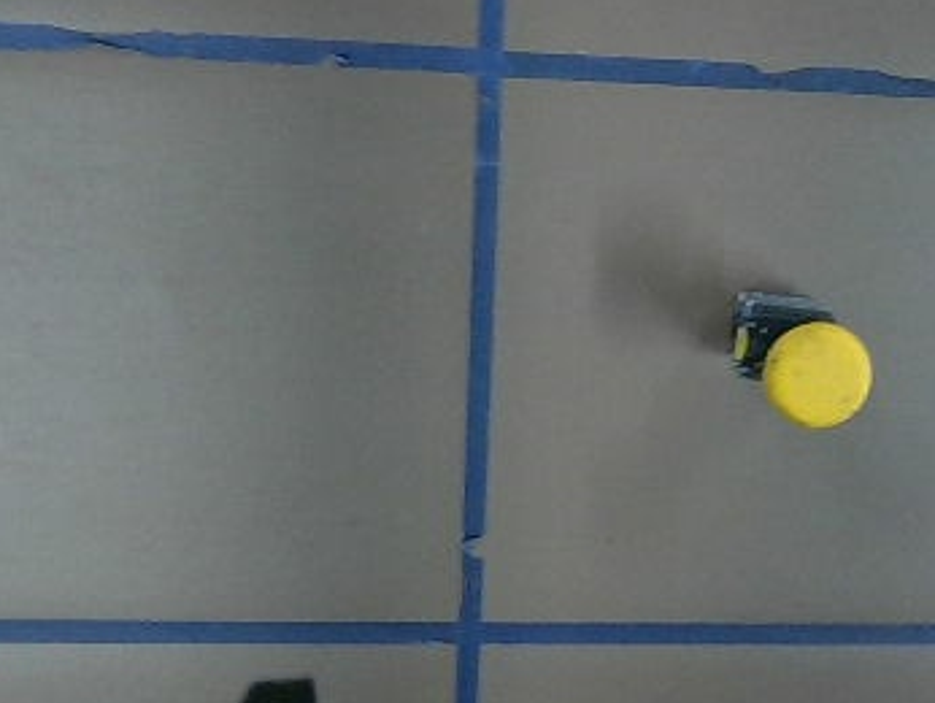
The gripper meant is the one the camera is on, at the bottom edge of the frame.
Are you pointing at the yellow cap near (820, 363) closely enough that the miss is under 27 millimeters? (Y/N) N
How far back from the lens is the yellow cap near (820, 363)? approx. 445 millimeters
